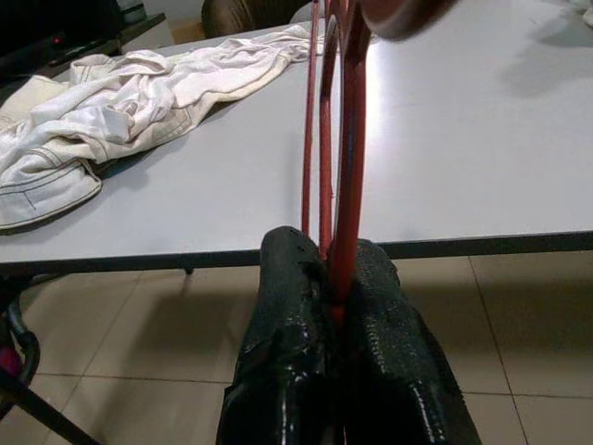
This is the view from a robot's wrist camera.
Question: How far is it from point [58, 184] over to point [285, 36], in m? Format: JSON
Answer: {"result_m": 0.431}

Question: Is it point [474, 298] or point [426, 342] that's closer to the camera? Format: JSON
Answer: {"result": "point [426, 342]"}

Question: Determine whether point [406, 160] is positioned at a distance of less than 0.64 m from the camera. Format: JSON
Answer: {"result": true}

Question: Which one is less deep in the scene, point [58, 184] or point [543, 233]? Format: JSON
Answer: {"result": "point [543, 233]"}

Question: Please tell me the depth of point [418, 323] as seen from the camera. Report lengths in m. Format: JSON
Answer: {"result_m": 0.065}

